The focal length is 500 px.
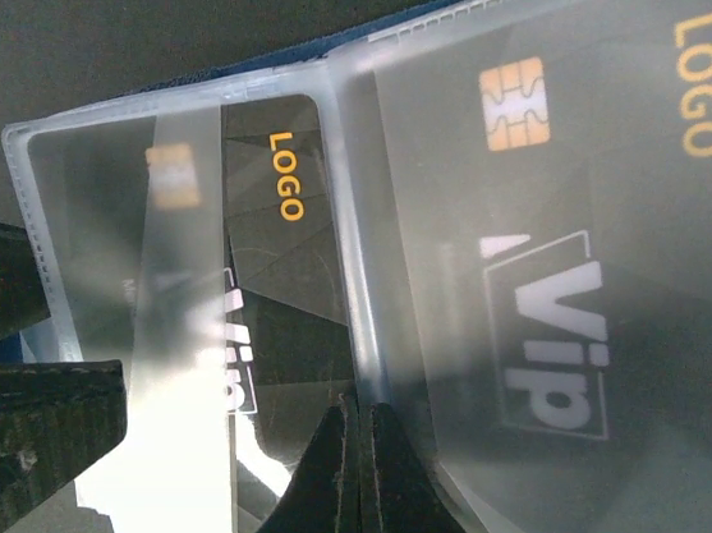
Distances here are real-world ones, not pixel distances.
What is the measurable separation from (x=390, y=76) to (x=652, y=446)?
0.064 metres

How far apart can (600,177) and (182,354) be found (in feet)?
0.258

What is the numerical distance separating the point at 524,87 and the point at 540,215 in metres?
0.017

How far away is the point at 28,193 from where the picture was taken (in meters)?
0.096

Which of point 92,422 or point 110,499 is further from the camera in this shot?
point 110,499

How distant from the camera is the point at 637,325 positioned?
6.6 centimetres

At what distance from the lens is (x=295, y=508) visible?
0.189 ft

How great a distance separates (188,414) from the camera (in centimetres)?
10.0

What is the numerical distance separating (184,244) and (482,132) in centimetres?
5.6

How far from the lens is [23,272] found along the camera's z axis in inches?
3.92

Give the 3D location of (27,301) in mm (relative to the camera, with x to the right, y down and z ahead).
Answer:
(-69, 7, 103)

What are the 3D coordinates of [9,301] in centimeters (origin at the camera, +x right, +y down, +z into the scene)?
(-7.1, 0.7, 10.0)

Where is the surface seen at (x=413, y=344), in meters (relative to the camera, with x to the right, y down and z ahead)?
(0.010, 0.013, 0.084)

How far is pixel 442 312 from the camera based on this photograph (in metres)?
0.079

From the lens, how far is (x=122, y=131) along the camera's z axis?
0.089m

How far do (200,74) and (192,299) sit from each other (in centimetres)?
4.4

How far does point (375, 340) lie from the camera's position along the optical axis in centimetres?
8.9

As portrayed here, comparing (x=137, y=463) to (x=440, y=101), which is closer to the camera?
(x=440, y=101)

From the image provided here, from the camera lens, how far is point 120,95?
0.348 feet

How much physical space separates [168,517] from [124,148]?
0.078 m

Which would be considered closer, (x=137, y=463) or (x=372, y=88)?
(x=372, y=88)
